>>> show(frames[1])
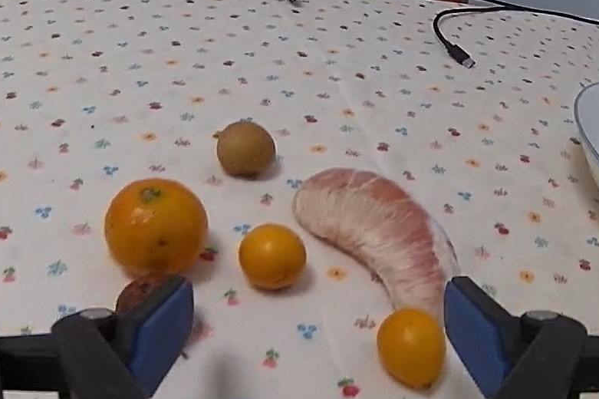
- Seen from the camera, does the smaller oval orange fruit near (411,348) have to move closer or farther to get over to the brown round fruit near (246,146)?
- Farther.
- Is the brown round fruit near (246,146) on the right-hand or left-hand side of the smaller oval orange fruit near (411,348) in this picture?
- Left.
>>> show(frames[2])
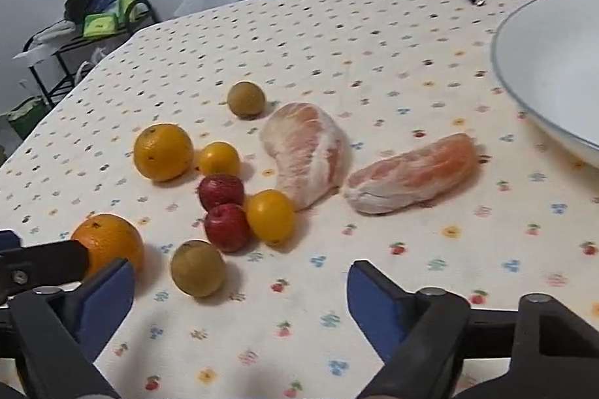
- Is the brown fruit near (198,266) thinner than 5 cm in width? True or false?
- True.
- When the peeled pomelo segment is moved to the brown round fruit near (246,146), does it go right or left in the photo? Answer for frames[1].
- Left.
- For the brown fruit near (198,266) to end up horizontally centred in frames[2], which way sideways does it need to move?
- Right.
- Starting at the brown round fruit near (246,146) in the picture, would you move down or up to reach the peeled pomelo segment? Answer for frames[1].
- Down.
